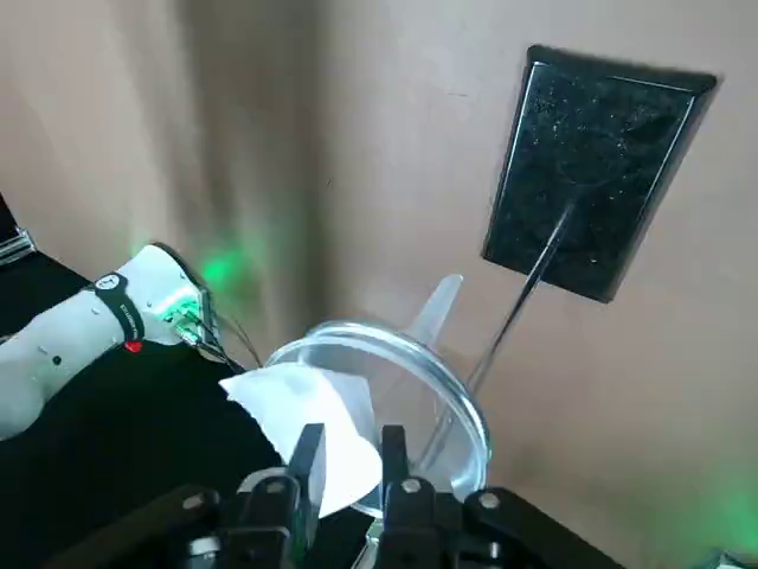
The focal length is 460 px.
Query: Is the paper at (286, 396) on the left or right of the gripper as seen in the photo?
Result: Left, as far as I can tell.
